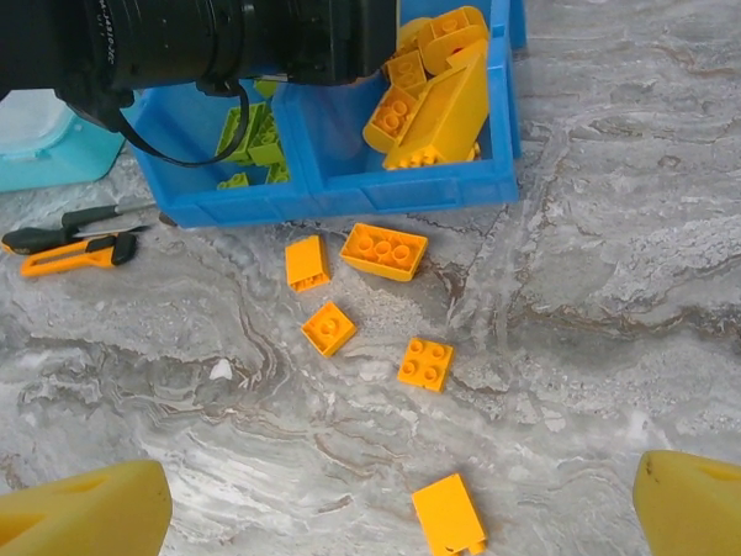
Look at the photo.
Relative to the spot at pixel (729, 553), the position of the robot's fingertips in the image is higher.
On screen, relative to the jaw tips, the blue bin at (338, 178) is higher.
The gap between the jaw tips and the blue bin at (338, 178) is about 30.1cm.
